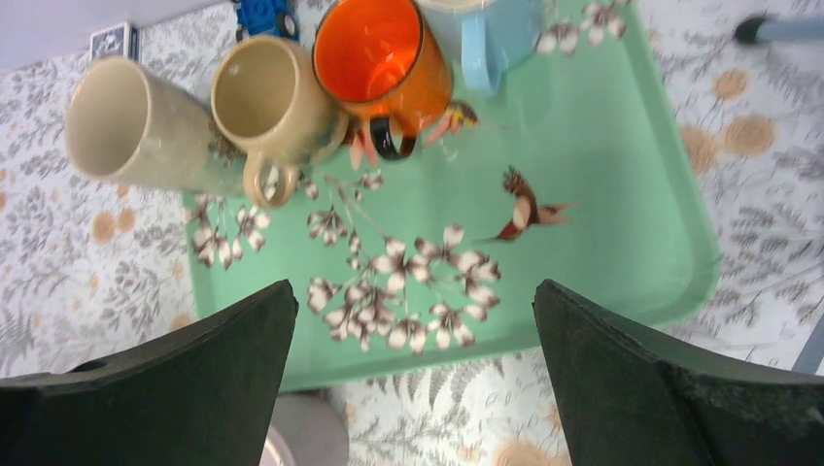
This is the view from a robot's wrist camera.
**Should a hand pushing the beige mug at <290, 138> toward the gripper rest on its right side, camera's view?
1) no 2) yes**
1

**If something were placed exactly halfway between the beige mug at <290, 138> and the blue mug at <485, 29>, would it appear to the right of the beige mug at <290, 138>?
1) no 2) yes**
2

